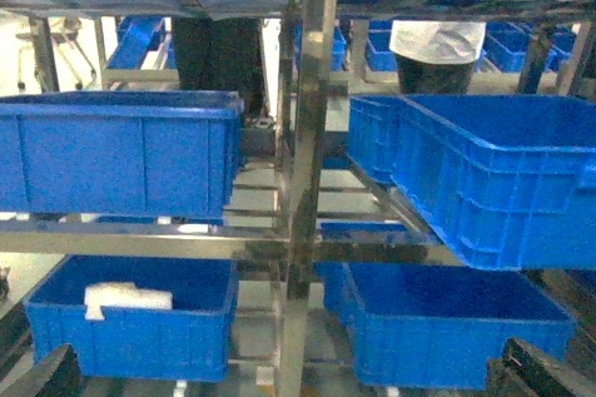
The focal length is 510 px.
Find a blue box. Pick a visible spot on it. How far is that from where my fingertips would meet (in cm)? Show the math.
Where the fingertips would meet: at (290, 350), depth ≈ 10.0 cm
Blue box: at (174, 343), depth ≈ 104.8 cm
Forward = object depth − fingertip depth = 104.8 − 10.0 = 94.8 cm
Right of the fingertips ≈ -15.7 cm
Down from the fingertips ≈ 20.0 cm
Straight-line distance = √(forward² + right² + down²) = √(94.8² + (-15.7)² + 20.0²) = 98.2 cm
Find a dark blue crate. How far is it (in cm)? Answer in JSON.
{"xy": [522, 180], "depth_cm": 61.0}
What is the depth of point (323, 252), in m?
0.79
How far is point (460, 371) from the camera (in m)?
1.06
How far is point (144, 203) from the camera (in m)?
0.82
